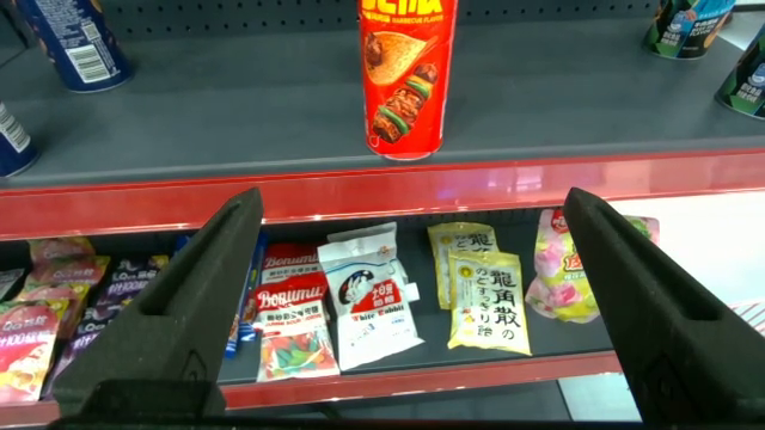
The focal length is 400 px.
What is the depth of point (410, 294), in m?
0.684
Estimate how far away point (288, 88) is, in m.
0.420
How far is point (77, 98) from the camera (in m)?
0.422
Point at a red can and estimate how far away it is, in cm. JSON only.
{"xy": [407, 78], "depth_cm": 26.5}
